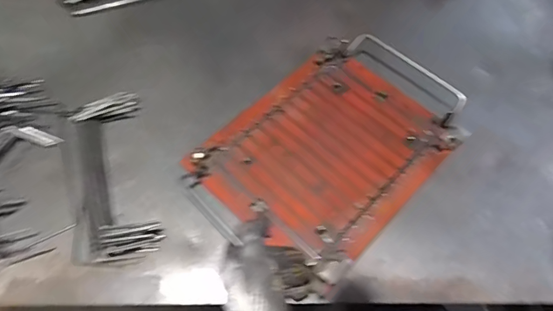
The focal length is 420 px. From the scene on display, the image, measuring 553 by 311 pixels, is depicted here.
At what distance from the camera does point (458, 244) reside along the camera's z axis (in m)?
0.508

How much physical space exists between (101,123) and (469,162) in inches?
19.50

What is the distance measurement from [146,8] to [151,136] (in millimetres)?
240

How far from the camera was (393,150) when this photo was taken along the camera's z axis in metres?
0.556

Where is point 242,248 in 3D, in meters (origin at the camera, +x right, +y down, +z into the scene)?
(-0.036, 0.097, 0.437)

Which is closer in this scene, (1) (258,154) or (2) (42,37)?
(1) (258,154)

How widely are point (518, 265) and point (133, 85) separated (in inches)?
22.07

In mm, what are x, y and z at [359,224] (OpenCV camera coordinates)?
(100, 84, 506)

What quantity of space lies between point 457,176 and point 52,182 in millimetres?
518

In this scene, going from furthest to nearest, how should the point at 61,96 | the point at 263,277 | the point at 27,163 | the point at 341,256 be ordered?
the point at 61,96, the point at 27,163, the point at 341,256, the point at 263,277

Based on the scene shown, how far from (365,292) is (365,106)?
258 millimetres

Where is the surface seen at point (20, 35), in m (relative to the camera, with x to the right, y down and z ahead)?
(-0.410, -0.192, 0.667)

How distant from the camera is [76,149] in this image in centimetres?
54.6

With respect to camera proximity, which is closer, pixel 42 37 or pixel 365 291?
pixel 365 291

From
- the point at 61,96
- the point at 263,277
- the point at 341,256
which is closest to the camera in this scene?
the point at 263,277

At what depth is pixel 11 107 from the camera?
55.6 cm

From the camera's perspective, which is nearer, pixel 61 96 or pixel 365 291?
pixel 365 291

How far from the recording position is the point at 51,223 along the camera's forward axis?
492mm

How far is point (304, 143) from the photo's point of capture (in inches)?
22.04

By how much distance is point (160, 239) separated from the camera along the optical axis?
49.8cm

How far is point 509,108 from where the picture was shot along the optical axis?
620mm

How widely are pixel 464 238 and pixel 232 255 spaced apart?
28.7 centimetres

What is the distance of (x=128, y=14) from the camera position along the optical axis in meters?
0.658
